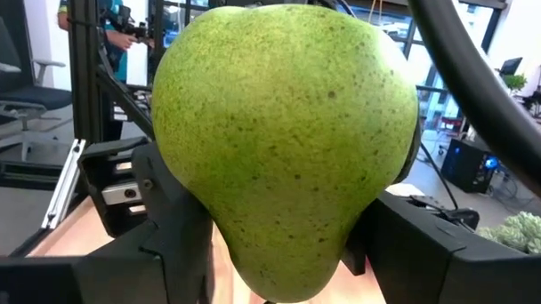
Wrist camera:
Operator: Depth estimate for the spot at pixel (x=484, y=187), please. Tell me briefly.
Robot: Seen from the camera, the spot at pixel (x=484, y=187) lies at a depth of 122.1 inches.
Operator: Depth estimate for the spot at pixel (x=53, y=150), please. Tell me briefly.
Robot: Seen from the camera, the spot at pixel (x=53, y=150) lies at a depth of 102.5 inches.
Operator: Depth estimate for the spot at pixel (x=424, y=165), please. Tell me briefly.
Robot: Seen from the camera, the spot at pixel (x=424, y=165) lies at a depth of 145.8 inches.
Operator: Depth estimate for the pear at (x=284, y=134), please. Tell me briefly.
Robot: Seen from the camera, the pear at (x=284, y=134) lies at a depth of 2.7 inches.
